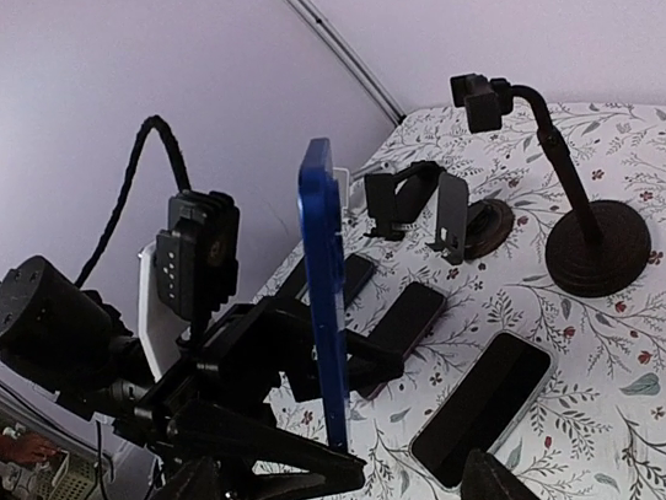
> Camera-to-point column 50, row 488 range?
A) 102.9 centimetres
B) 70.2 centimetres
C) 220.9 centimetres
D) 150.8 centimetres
B)
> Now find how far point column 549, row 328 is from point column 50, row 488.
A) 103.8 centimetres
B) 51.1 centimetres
A)
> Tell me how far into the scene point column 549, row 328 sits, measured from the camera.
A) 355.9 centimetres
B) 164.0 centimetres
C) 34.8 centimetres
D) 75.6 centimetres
C)
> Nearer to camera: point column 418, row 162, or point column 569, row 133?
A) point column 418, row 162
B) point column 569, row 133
B)
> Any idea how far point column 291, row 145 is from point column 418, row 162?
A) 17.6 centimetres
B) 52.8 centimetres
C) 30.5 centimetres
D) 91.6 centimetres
C)
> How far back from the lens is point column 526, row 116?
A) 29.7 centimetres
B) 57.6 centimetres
B)
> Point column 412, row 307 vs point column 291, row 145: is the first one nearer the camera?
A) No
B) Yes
B)
